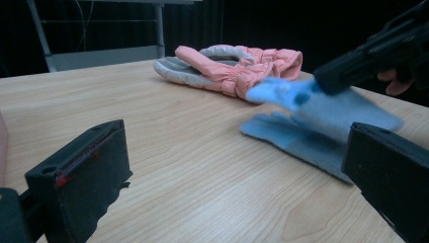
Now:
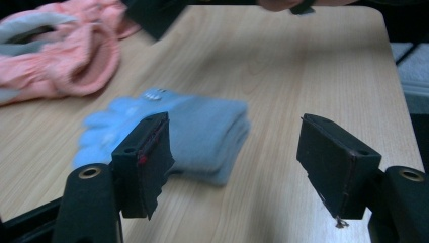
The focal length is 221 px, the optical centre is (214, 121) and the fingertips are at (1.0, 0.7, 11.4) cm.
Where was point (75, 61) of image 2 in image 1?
[258, 77]
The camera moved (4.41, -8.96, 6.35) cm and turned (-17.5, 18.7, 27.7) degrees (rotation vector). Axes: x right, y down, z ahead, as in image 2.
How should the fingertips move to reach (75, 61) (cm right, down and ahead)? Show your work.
Match in image 1: (258, 77)
Lens distortion: small
Without the rotation = (258, 77) rotated by (17.5, -18.7, -27.7) degrees = (142, 2)
Parallax in x = 142 − 75 = 67 px
Pixels from centre = 142 − 214 = -72 px
Depth = (focal length × move right − pixels from centre × move ahead) / parallax = (221 × 4.41 − (-72) × 6.35) / 67 = (974.61 − (-457.2)) / 67 = 1431.81 / 67 = 21.4 cm
Right of the camera ≈ -13.7 cm
Down from the camera ≈ -5.9 cm
From the fingertips = (right, down, depth) − fingertips = (-13.7, -5.9, 21.4) − (1.0, 0.7, 11.4) = (-14.7, -6.6, 10.0) cm
Would the fingertips close on that exact spot? no
